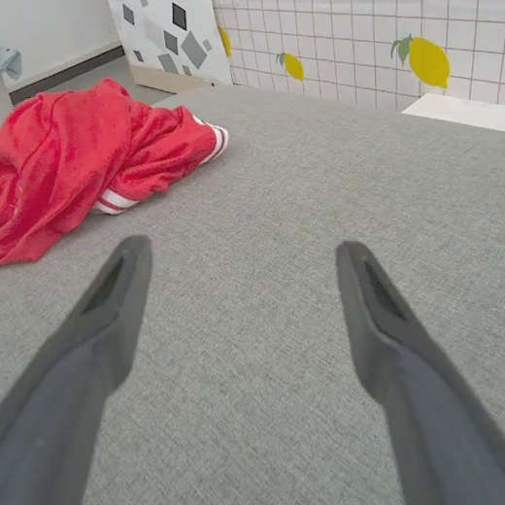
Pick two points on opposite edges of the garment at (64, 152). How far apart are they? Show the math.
Actual size ≈ 9.9 cm
Endpoints: (35, 96), (96, 211)
Size in the image = √((96 − 35)² + (211 − 96)²) = 130 px
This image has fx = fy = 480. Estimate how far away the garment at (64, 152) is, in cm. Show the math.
Depth = focal length × actual size ÷ size in the image = 480 × 9.9 ÷ 130 = 36.6 cm
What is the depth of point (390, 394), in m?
0.08
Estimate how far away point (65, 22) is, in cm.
199.6
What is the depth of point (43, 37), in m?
1.97
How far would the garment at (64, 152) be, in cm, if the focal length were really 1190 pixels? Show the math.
Depth = focal length × actual size ÷ size in the image = 1190 × 9.9 ÷ 130 = 90.6 cm
